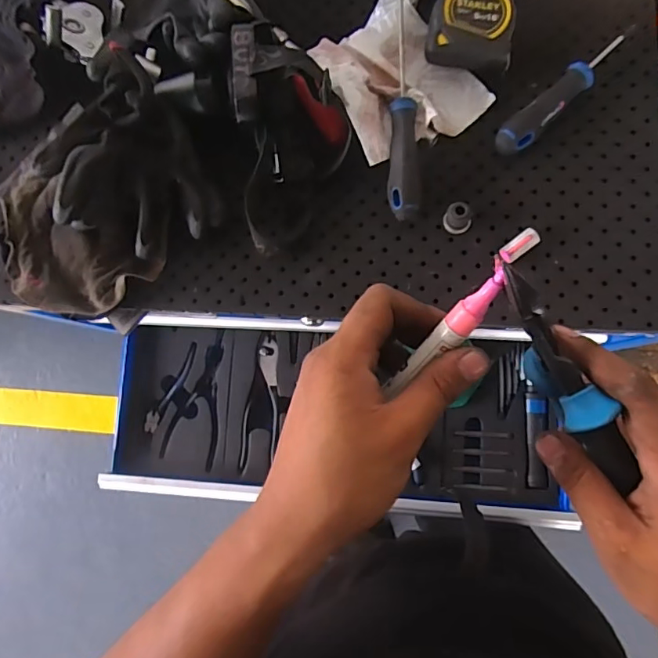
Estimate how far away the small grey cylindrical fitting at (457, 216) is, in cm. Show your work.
Opposite edges: (457, 201), (457, 235)
Real size parallel to the image plane ≈ 2.8 cm
Size in the image = 235 − 201 = 34 px
Focal length ≈ 490 px
Distance = focal length × real size / size in the image = 490 × 2.8 / 34 = 40.4 cm
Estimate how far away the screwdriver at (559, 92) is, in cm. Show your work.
Opposite edges: (496, 150), (635, 27)
Real size parallel to the image plane ≈ 15.7 cm
Size in the image = √((635 − 496)² + (150 − 27)²) = 186 px
Distance = focal length × real size / size in the image = 490 × 15.7 / 186 = 41.4 cm
